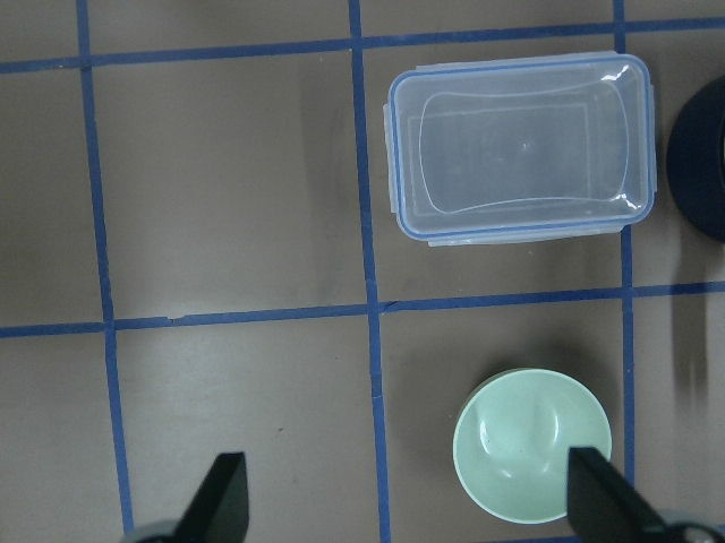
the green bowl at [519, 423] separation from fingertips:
37.0 cm
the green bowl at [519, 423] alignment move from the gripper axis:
right 13.2 cm / down 12.2 cm
